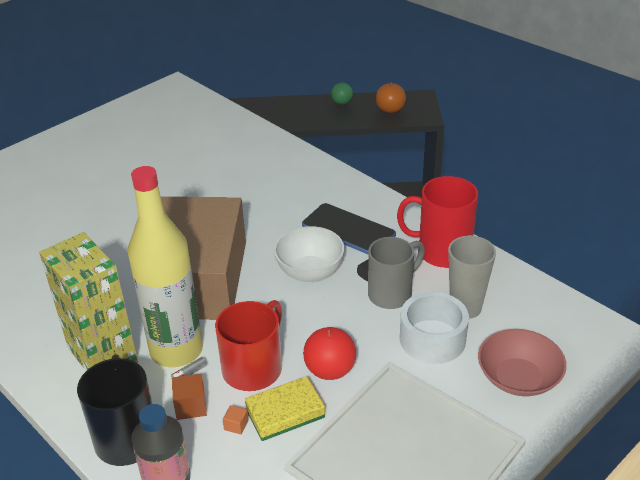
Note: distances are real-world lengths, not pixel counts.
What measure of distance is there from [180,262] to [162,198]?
27.4cm

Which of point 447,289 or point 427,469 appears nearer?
point 427,469

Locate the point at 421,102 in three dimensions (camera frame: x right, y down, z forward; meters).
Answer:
(0.272, -0.368, 2.342)

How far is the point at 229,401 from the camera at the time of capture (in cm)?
116.0

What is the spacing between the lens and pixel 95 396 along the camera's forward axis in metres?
1.095

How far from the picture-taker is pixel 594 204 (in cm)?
300.9

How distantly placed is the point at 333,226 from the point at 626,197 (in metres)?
1.919

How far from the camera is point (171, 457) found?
3.304ft

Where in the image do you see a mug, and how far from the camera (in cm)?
(442,219), 129.8 cm

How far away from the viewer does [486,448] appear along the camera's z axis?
1.088 m

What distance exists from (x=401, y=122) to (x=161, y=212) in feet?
4.218

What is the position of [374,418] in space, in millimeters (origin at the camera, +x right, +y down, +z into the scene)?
(70, 230, 1128)

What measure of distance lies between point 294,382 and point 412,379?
15.8cm

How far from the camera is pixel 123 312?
115.2 cm

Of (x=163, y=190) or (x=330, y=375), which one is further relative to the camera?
(x=163, y=190)

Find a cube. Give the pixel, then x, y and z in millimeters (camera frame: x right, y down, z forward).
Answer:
[235,419], at (-107, 227, 1106)

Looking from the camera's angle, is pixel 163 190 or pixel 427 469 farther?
pixel 163 190

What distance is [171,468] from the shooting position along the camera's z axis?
1018 mm

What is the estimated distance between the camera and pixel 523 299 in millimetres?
1296
